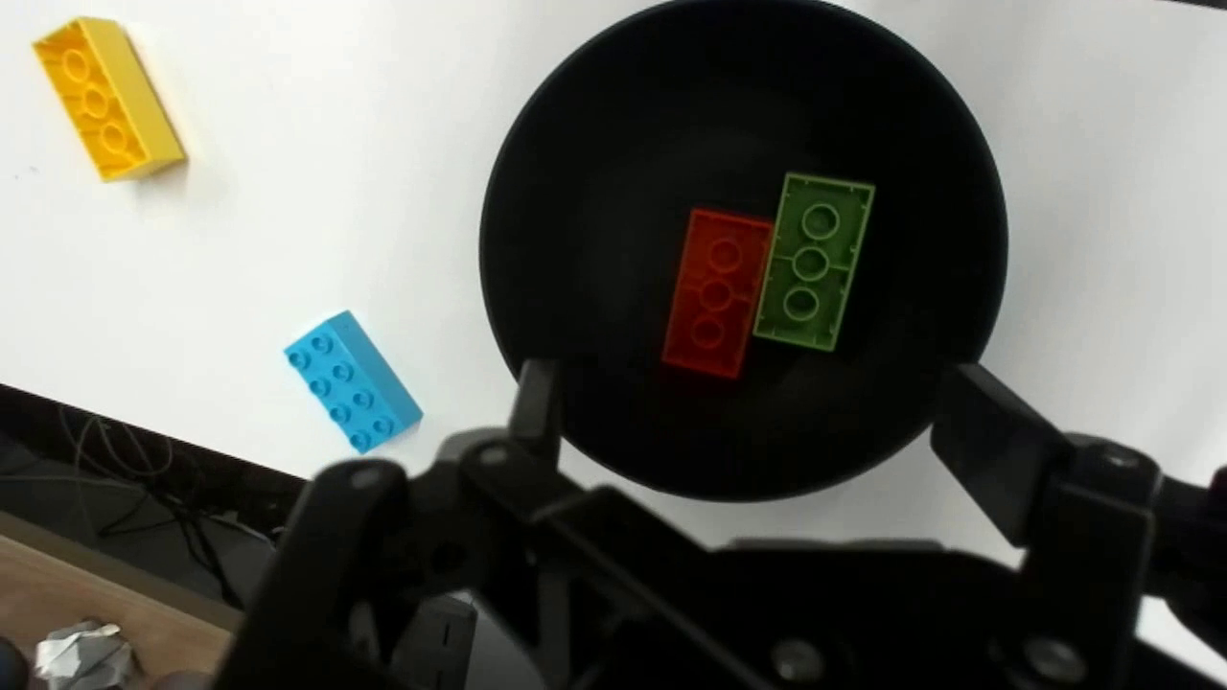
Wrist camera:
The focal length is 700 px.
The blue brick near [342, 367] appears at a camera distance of 13.1 inches.
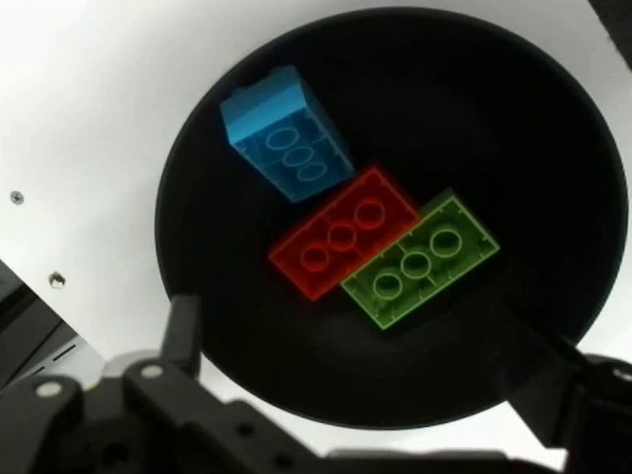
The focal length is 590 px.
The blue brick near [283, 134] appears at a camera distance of 9.0 inches.
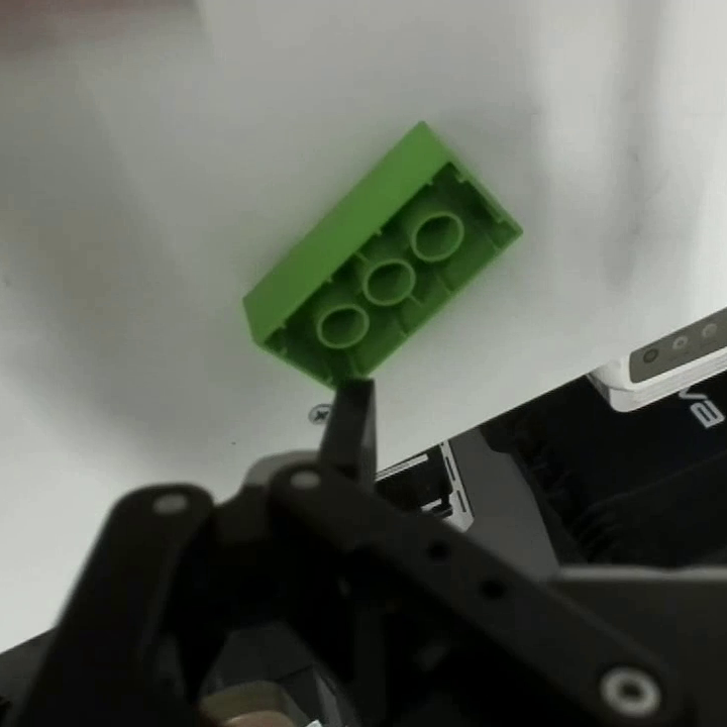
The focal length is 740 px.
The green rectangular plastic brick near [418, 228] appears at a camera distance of 7.0 inches.
